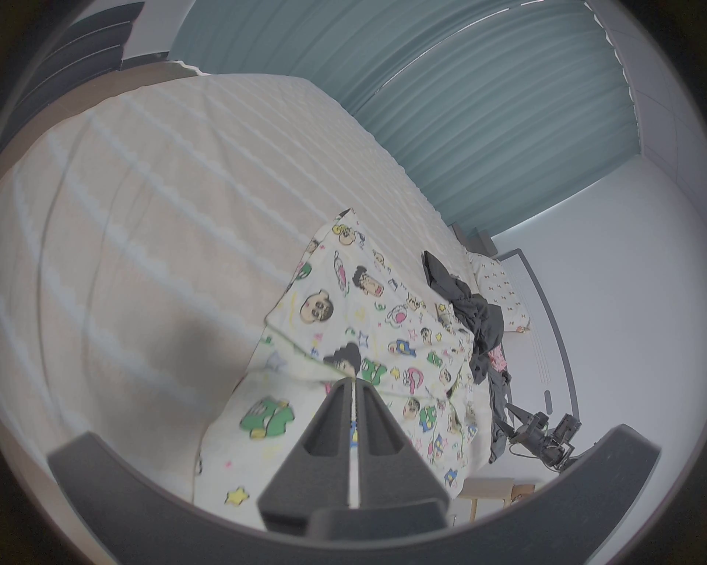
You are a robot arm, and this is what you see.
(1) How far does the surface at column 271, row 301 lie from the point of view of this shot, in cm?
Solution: 19.7 centimeters
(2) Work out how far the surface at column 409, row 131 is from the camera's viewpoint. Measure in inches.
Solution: 42.3 inches
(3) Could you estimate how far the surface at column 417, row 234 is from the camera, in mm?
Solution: 657 millimeters
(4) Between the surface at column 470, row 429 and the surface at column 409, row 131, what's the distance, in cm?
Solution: 158.4 centimeters
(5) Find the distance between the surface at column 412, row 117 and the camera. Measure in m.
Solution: 0.996 meters
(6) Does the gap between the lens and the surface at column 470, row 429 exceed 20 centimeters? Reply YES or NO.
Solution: YES
